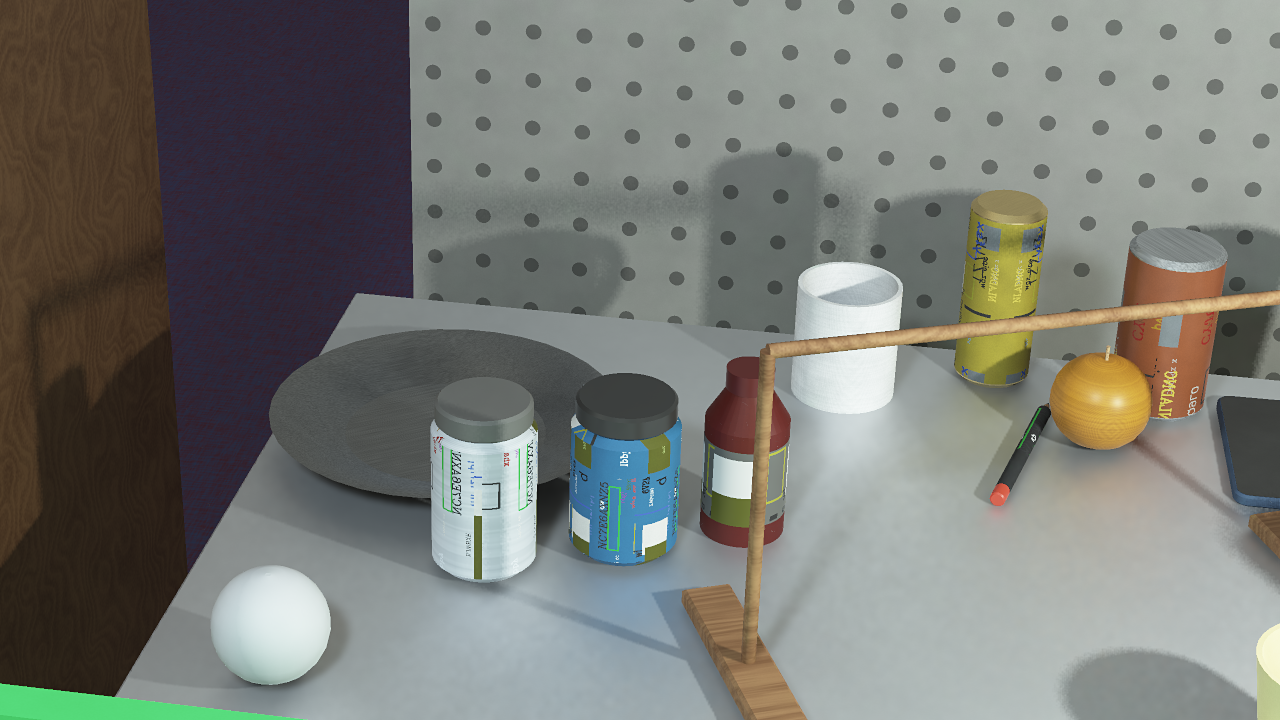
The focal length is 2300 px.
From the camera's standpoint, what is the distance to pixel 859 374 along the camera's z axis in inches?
62.35

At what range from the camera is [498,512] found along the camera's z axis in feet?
4.48

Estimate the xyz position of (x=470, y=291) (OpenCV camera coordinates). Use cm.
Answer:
(-14.6, -5.9, 198.1)

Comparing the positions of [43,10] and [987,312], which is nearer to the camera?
[43,10]

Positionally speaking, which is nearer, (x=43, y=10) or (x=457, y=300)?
(x=43, y=10)

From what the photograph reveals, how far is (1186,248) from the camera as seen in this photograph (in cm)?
156.5

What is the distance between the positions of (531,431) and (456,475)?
5.2 cm

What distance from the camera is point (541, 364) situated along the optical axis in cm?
161.4

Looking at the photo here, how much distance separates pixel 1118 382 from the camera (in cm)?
152.8

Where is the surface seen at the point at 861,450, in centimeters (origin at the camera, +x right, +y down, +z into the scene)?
(14.9, 6.1, 155.2)

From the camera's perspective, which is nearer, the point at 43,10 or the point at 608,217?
the point at 43,10

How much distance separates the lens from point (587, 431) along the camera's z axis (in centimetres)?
138.3

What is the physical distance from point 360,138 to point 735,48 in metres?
2.39

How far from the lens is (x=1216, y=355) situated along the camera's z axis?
1904mm

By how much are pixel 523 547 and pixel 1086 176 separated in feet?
2.23

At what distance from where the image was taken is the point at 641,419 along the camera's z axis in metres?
1.37

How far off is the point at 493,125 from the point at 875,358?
1.549 ft

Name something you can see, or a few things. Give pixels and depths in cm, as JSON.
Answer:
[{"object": "plate", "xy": [390, 395], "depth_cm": 159.2}, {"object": "bottle", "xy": [736, 459], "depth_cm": 141.0}]
